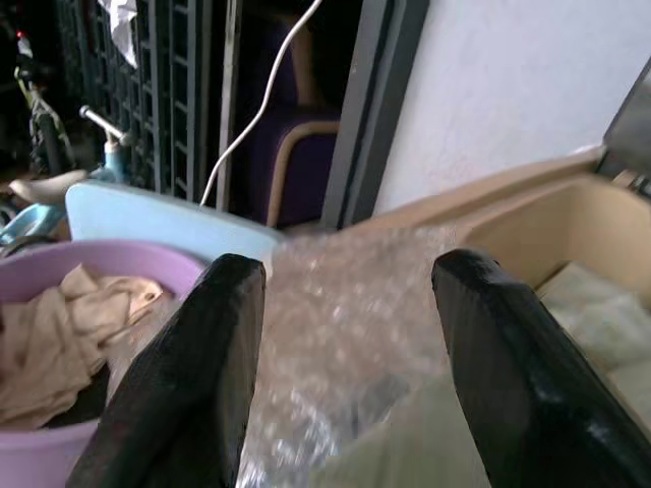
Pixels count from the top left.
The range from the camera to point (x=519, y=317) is 6.7 cm.
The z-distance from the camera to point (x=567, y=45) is 49.7 cm.
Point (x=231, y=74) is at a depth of 126.3 cm.
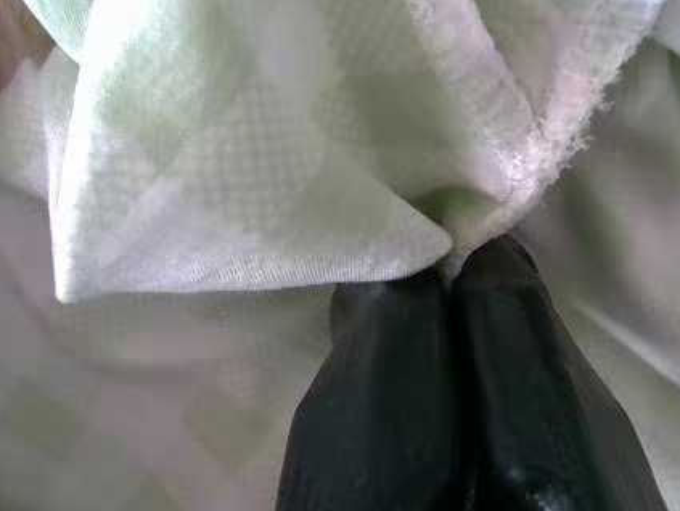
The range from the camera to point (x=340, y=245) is 7.1 cm.
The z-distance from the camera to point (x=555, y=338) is 6.7 cm.
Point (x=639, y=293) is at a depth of 8.6 cm.
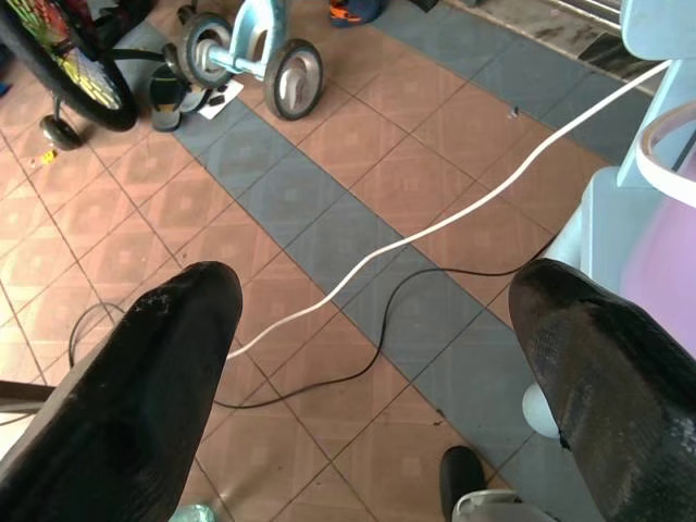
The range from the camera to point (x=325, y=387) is 83.3 cm.
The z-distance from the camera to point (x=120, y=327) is 6.8 cm.
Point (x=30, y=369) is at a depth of 101.1 cm.
